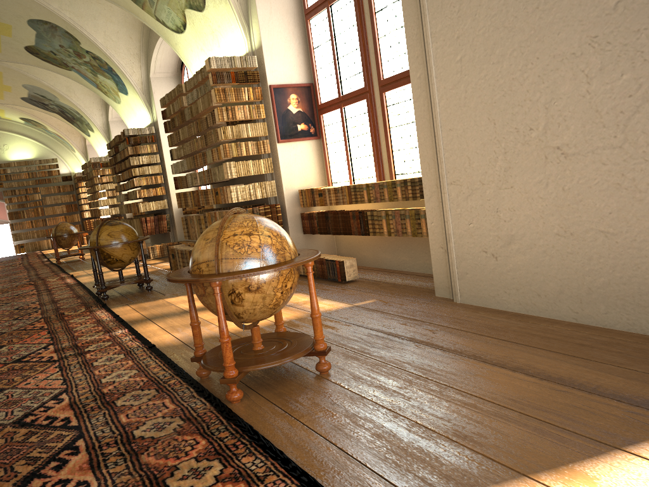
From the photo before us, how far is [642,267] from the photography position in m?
4.39

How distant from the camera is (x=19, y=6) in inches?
569

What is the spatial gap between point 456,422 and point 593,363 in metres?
1.29

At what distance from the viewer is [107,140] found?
2357cm

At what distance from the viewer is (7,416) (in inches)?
180

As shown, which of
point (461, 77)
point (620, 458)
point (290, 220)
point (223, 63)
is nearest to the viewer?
point (620, 458)

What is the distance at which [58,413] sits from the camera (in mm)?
4493

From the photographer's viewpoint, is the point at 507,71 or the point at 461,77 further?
the point at 461,77

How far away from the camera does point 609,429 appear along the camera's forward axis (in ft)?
10.1

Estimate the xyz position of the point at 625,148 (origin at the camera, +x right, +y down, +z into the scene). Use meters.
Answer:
(2.32, -0.82, 4.34)

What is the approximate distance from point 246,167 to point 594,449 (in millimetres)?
7684

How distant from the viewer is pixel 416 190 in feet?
23.6

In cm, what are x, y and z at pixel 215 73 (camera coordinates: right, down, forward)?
(-180, -299, 928)

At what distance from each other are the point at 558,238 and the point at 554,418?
2.18 m

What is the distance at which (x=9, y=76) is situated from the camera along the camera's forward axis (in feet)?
70.0

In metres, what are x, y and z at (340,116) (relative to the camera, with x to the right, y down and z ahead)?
(0.26, -2.36, 9.58)

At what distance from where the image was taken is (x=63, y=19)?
1456 cm

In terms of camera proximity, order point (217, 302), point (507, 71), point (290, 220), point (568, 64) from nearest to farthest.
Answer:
point (217, 302)
point (568, 64)
point (507, 71)
point (290, 220)

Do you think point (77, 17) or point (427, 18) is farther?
point (77, 17)

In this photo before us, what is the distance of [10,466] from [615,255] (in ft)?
15.4

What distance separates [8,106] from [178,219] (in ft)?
51.7

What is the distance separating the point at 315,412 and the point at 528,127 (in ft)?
10.4

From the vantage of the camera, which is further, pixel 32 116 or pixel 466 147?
pixel 32 116
